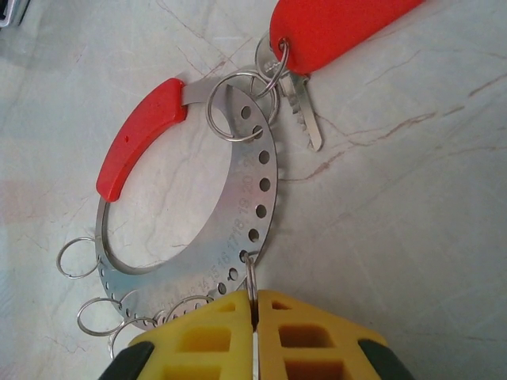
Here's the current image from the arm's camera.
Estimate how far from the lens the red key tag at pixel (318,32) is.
78 millimeters
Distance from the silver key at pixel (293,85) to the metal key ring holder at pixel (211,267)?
69 millimeters
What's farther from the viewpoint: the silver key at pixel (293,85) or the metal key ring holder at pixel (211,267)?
The metal key ring holder
